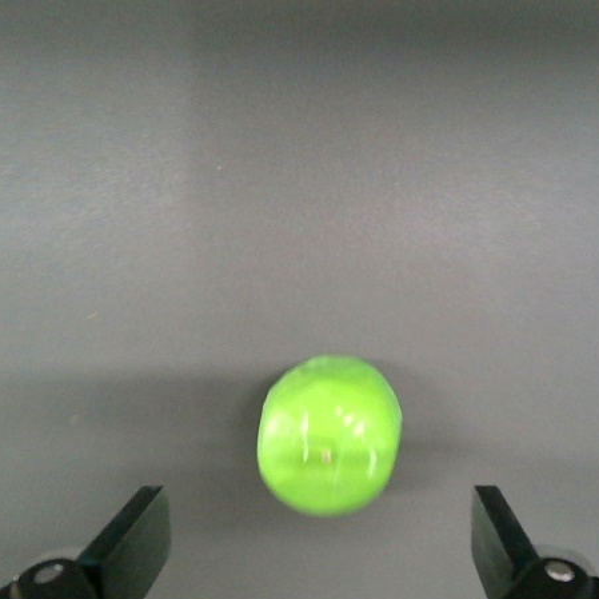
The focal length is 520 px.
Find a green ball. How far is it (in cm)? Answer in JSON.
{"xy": [332, 416], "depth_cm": 22.5}
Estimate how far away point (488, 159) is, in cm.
28.8
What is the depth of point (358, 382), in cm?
23.4
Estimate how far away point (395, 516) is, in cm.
30.7
